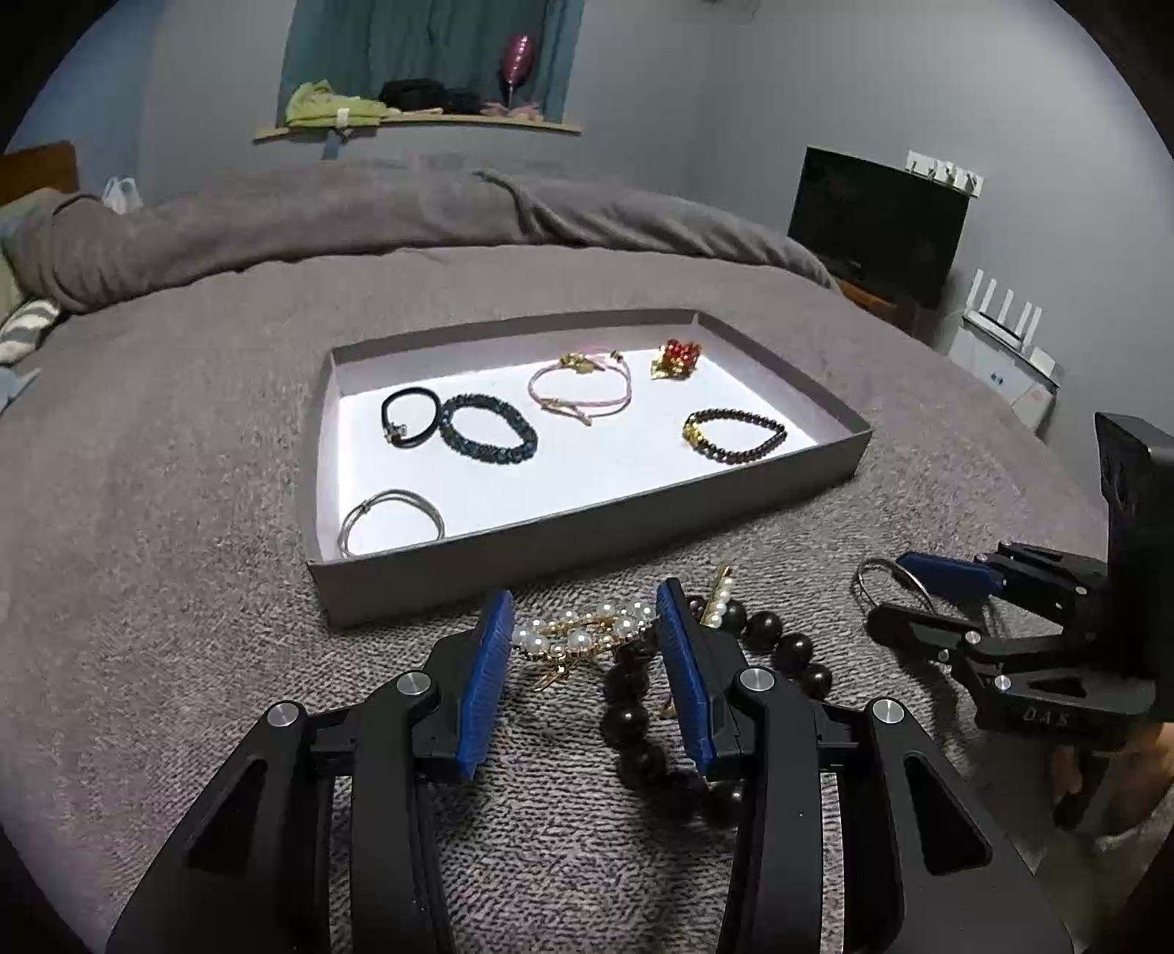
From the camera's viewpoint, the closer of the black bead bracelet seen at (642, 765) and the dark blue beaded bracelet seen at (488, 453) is the black bead bracelet.
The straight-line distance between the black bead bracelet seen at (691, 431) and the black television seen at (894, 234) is 1.55 metres.
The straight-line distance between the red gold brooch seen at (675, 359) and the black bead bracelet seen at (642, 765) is 0.27 metres.
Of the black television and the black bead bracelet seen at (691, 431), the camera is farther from the black television.
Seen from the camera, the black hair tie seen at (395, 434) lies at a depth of 0.23 metres.
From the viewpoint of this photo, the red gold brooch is 0.32 metres away.
